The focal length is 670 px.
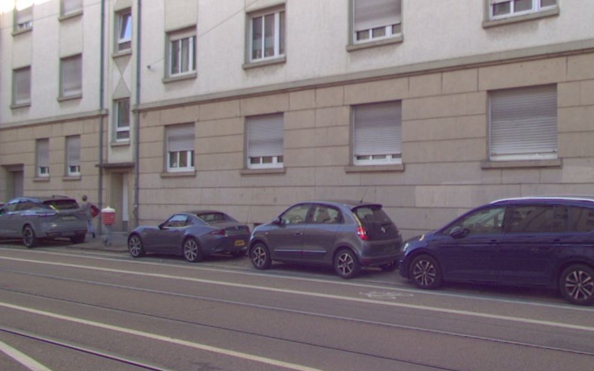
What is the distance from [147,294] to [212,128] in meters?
11.8

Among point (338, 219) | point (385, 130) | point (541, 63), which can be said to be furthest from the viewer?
point (385, 130)

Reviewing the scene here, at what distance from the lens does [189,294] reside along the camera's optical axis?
10.7 meters

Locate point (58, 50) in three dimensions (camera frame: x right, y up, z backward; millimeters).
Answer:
(-9957, 5523, -28766)

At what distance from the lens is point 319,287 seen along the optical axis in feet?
39.6

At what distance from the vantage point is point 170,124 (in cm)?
2346

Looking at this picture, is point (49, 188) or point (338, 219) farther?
point (49, 188)

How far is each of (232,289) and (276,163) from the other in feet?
29.8

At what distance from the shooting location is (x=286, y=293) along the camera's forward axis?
1091 centimetres

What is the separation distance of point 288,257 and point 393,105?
17.5ft

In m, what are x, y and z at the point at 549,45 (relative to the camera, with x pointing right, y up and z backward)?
(5.55, 2.97, -14.22)

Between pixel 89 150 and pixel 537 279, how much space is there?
2054 cm

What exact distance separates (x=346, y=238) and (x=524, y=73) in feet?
18.3

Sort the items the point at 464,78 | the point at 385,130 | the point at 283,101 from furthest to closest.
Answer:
the point at 283,101 > the point at 385,130 > the point at 464,78

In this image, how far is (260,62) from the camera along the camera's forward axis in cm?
2091

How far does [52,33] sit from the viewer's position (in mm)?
29143

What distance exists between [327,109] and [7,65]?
19553 mm

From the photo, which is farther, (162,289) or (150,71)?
(150,71)

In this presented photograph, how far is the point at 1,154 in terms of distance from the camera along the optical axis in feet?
105

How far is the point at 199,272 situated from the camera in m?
15.0

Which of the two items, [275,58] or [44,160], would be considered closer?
[275,58]

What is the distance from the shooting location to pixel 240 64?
69.5 feet

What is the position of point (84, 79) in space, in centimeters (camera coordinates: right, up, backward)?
(-843, 411, -2733)
